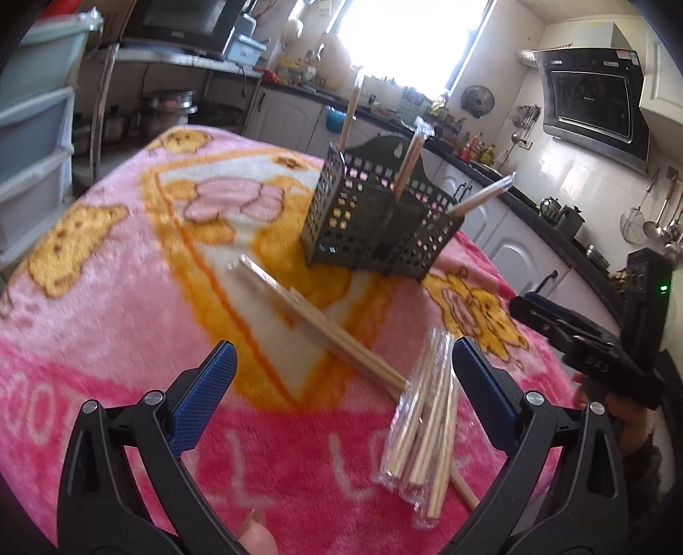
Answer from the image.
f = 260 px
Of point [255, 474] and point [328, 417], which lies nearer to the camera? point [255, 474]
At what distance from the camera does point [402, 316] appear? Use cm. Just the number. 28.7
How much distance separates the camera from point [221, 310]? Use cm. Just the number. 19.9
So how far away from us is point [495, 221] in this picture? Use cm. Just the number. 90.8
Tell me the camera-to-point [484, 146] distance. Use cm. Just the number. 181.1
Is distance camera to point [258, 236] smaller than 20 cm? No
